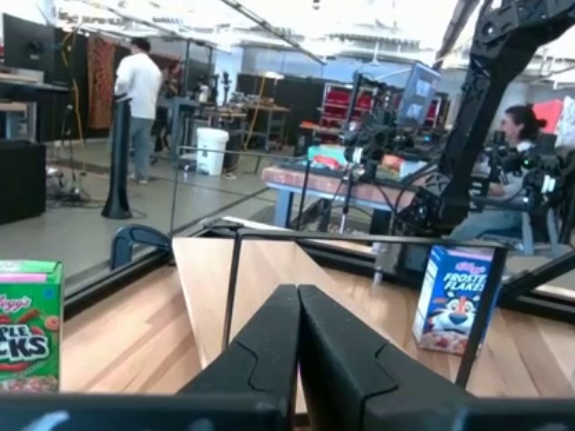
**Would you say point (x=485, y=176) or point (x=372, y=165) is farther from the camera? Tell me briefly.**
Point (x=485, y=176), I'd say.

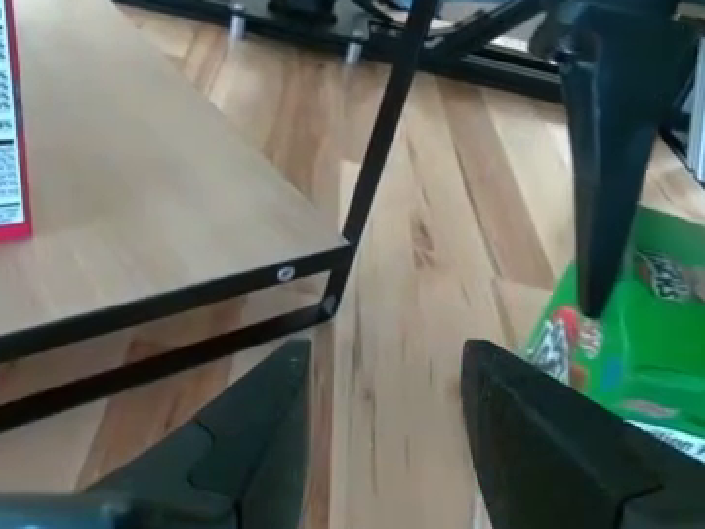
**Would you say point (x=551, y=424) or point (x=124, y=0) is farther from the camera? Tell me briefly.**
Point (x=124, y=0), I'd say.

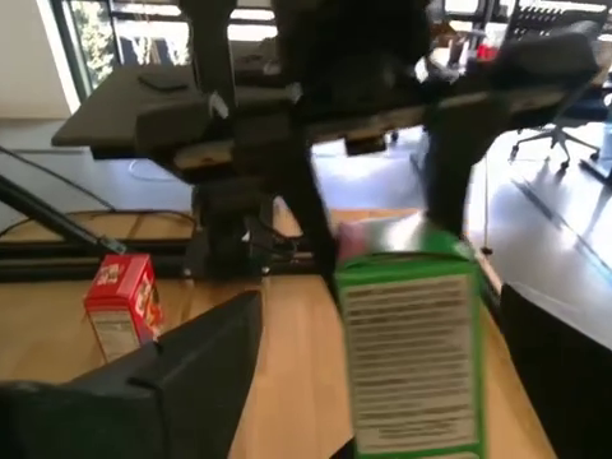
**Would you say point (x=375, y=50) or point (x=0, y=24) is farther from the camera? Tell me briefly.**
Point (x=0, y=24), I'd say.

